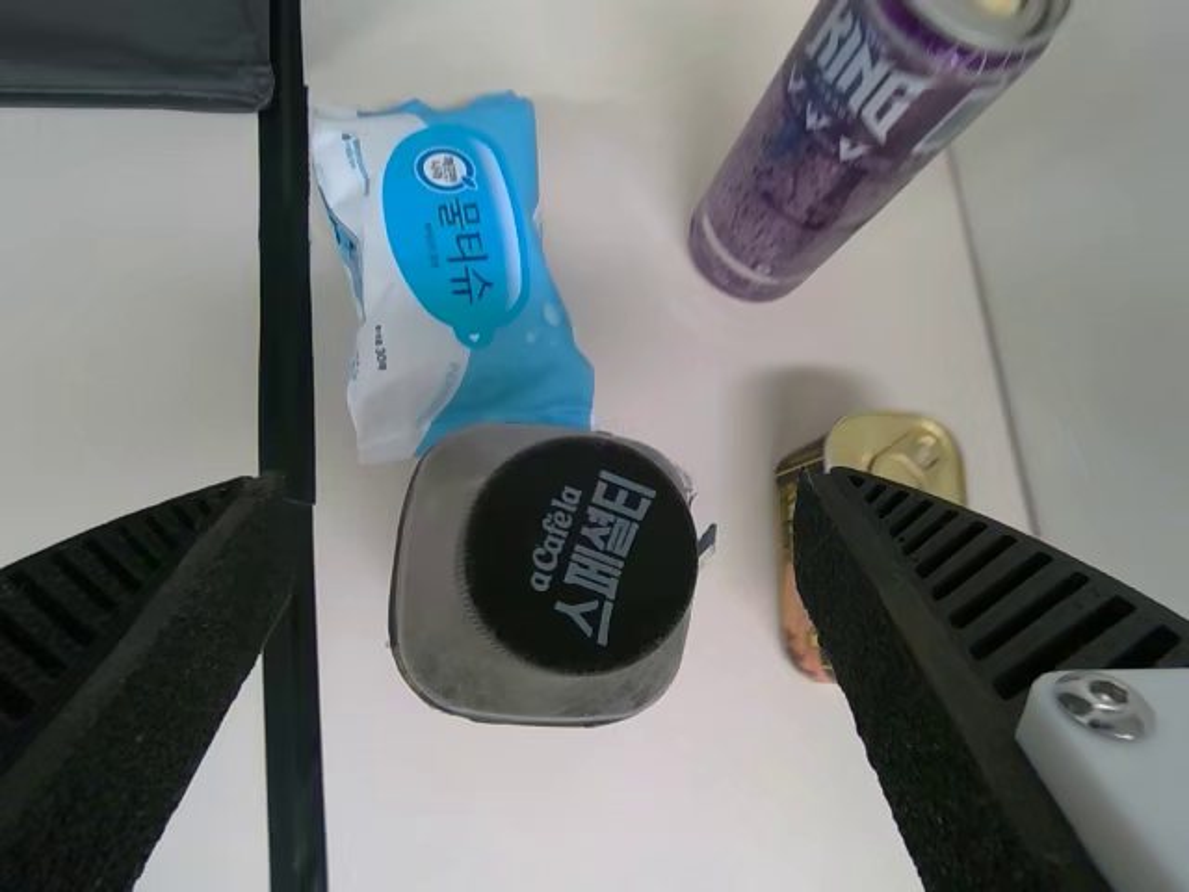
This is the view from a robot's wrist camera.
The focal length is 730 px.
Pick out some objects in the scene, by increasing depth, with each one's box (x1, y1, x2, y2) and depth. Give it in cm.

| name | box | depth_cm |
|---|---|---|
| purple aluminum can | [689, 0, 1070, 301] | 19.9 |
| blue wet wipes pack | [312, 93, 593, 463] | 24.2 |
| black strap | [258, 0, 327, 892] | 24.6 |
| gold rectangular tin can | [775, 413, 966, 682] | 26.9 |
| dark gray fabric case | [0, 0, 273, 112] | 27.7 |

